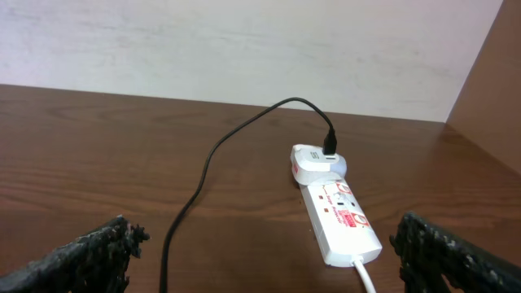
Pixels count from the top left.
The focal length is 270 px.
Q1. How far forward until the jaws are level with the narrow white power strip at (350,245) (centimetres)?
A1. 13.7 centimetres

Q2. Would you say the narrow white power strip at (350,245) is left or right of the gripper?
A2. Right

